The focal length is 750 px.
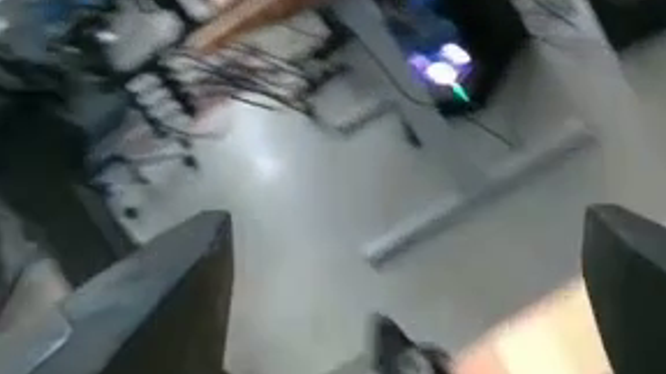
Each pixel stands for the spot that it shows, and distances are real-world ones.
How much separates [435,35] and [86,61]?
1210mm

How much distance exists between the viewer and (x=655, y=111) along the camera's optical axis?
6.708 feet

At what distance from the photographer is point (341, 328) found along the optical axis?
6.989ft

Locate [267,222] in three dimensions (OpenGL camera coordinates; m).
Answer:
(-0.256, -0.133, -2.929)

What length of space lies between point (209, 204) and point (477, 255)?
168.2 cm

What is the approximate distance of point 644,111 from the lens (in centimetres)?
208.0

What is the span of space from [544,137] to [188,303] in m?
2.283

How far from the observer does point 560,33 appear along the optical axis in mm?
2746

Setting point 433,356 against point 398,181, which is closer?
point 433,356

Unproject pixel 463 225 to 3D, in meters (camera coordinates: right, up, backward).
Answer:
(0.377, -0.106, -2.174)

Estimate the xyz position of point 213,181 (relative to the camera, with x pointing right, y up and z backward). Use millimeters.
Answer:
(-574, 35, -3619)

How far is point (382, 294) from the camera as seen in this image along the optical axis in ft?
7.044

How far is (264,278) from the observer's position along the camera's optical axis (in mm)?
2601

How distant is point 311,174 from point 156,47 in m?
1.175

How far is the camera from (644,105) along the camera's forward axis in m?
2.109

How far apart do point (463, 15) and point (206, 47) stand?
116.3 centimetres

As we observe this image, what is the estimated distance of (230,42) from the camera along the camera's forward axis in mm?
1874

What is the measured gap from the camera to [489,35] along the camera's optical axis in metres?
2.718

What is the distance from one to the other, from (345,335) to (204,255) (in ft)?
6.711
